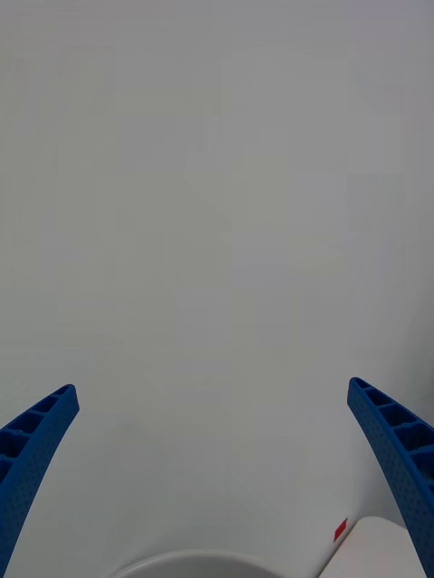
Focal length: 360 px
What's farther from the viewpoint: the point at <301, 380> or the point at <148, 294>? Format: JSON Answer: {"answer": "point at <301, 380>"}
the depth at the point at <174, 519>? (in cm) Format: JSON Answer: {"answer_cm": 27}
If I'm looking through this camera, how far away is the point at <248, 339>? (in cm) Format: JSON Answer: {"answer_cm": 30}
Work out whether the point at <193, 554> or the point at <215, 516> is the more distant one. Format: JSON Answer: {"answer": "point at <215, 516>"}
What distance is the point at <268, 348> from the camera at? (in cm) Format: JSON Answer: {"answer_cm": 32}
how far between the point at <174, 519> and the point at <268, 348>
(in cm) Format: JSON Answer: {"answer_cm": 16}
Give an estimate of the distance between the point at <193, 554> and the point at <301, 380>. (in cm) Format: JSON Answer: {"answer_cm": 18}
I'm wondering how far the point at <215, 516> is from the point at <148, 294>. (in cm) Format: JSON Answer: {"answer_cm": 21}
